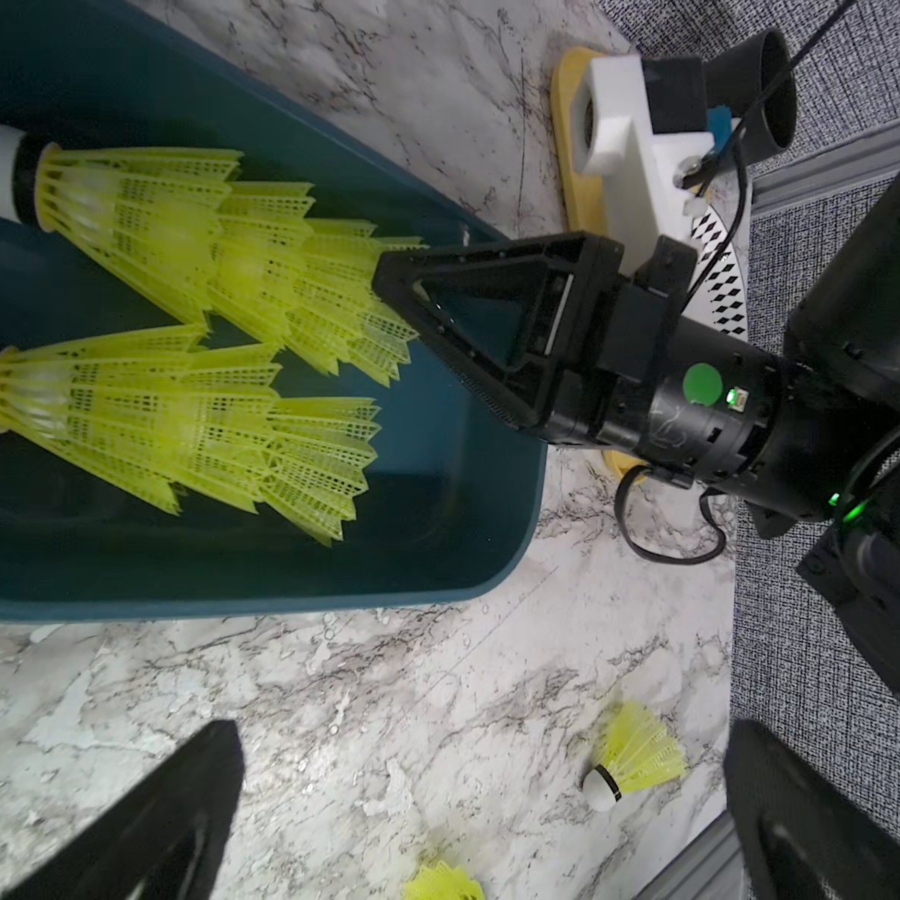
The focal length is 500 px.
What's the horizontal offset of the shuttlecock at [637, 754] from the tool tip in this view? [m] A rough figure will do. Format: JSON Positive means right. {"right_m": 0.13}
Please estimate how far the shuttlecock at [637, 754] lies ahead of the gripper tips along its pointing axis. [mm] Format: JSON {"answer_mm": 189}
